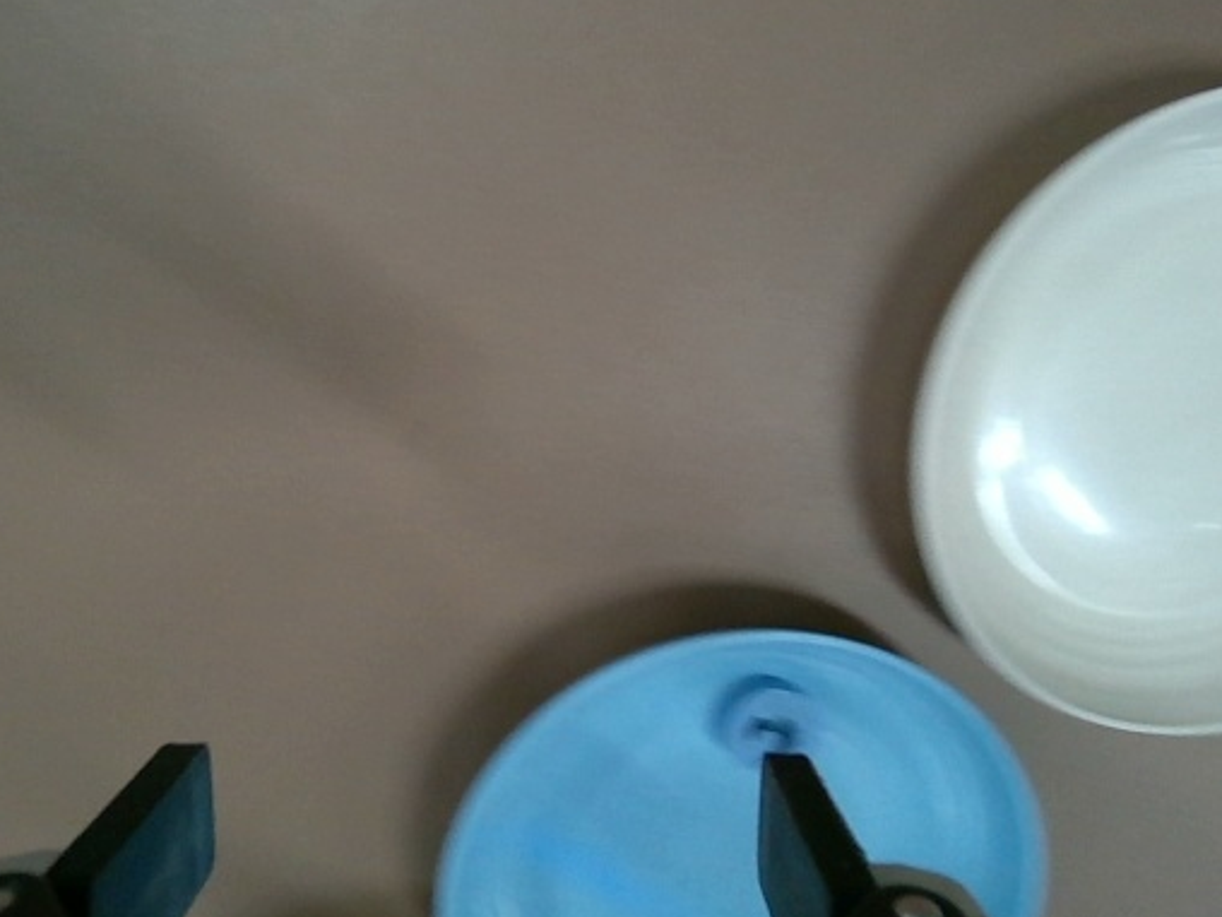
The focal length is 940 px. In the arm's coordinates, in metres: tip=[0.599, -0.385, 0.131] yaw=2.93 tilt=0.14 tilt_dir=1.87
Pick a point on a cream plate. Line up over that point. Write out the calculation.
Cream plate: pixel (1112, 427)
Spot straight below the gripper: (483, 548)
Error right in the image ≈ 0.201 m
Error up in the image ≈ 0.035 m
Image right, in the arm's axes = (cos(yaw), sin(yaw)) = (cos(2.93), sin(2.93)) = (-0.978, 0.210)
Image up, in the arm's axes = (-sin(yaw), cos(yaw)) = (-0.210, -0.978)
Move = error right * image right + error up * image up = 0.201 * (-0.978, 0.210) + 0.035 * (-0.210, -0.978) = (-0.204, 0.008) m
Target = tip + move = (0.599, -0.385) + (-0.204, 0.008) = (0.395, -0.377) m
Length of the move = sqrt((-0.204)^2 + 0.008^2) = 0.204 m
Lined up already (within 0.02 m)? 0.204 >= 0.02, so no
